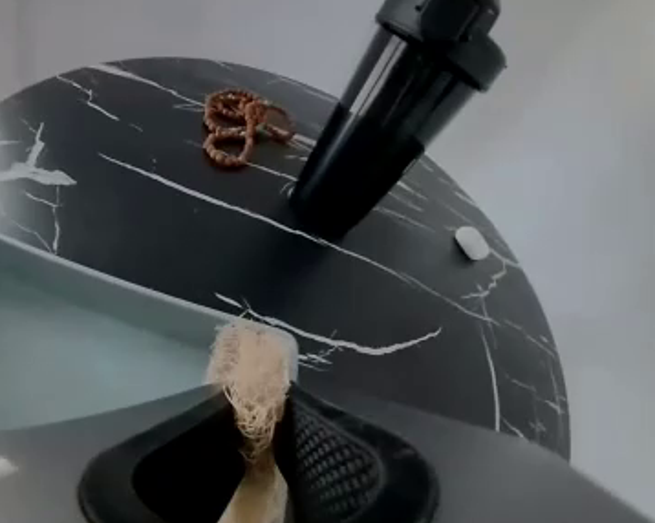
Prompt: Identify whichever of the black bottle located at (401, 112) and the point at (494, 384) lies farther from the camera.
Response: the point at (494, 384)

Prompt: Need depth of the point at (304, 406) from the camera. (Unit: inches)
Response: 3.4 in

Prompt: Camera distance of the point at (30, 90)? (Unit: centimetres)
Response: 15.5 cm

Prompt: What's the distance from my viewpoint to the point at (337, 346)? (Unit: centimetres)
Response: 19.3 cm

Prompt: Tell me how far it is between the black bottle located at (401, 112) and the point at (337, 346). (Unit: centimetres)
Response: 16.2 cm

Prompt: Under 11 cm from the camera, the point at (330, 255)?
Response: no

